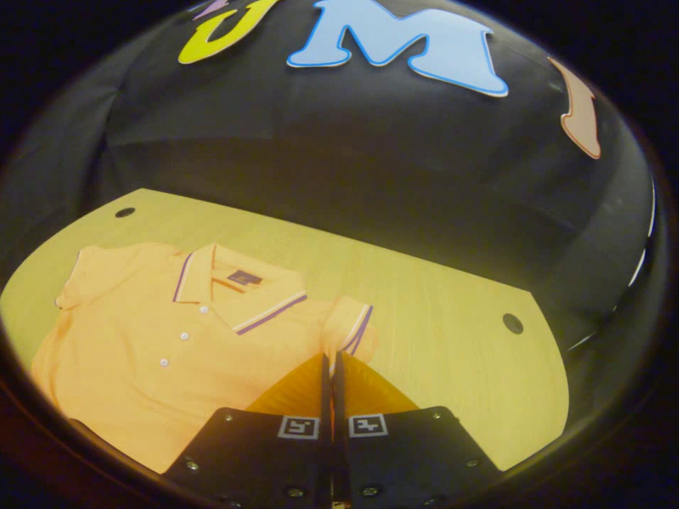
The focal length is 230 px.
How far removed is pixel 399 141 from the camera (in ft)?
0.981

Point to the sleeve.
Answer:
(348,329)

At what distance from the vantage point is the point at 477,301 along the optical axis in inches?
12.60

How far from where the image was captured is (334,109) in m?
0.286

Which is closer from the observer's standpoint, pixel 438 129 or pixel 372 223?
pixel 438 129

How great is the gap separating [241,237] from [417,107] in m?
0.367

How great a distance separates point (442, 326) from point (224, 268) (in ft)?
0.992

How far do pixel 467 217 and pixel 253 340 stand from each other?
383mm

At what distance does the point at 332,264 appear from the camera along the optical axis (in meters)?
0.336

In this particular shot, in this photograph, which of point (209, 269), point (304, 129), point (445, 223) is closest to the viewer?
point (209, 269)

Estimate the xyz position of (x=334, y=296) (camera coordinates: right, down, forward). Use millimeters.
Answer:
(-6, 60, 280)

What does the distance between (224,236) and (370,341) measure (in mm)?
289

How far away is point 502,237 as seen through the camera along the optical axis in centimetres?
35.0

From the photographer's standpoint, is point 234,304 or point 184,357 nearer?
point 184,357

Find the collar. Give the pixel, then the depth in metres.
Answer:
[238,290], 0.252 metres

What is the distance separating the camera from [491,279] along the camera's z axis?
410mm

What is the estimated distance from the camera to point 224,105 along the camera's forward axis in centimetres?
29.9

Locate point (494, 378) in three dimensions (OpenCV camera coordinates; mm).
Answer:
(200, 175, 193)

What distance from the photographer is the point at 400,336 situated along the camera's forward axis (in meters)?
0.240
